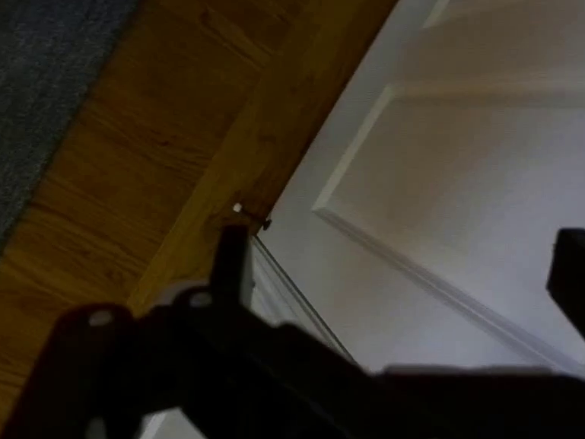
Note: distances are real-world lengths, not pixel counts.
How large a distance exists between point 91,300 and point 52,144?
0.315 metres

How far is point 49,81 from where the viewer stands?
1.010 m

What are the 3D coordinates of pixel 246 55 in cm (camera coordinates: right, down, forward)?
(-9.1, -32.7, 110.1)

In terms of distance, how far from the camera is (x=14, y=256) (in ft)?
3.473

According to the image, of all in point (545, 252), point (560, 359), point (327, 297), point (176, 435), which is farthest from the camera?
point (176, 435)

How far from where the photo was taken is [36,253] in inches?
42.06

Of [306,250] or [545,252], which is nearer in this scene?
[545,252]

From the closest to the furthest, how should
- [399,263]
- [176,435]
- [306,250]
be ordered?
[399,263]
[306,250]
[176,435]

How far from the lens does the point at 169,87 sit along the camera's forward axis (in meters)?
1.075

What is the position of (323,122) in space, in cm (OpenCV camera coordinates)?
(6.6, -20.4, 116.7)

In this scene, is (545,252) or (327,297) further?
(327,297)

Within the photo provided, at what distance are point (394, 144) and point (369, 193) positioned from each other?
0.274 ft

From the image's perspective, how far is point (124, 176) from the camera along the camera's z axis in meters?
1.085

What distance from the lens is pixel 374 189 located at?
779 millimetres

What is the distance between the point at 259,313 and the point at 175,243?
0.345 meters

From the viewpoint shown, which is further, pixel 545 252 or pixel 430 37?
pixel 430 37

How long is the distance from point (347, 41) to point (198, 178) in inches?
16.46

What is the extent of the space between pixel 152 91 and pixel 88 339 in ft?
3.372

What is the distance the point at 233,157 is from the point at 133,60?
0.264 meters

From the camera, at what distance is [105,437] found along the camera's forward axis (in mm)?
88

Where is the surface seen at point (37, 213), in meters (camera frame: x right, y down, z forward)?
(-0.477, -0.012, 1.055)

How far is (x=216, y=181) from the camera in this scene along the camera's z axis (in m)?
1.135

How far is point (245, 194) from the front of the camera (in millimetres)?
1155
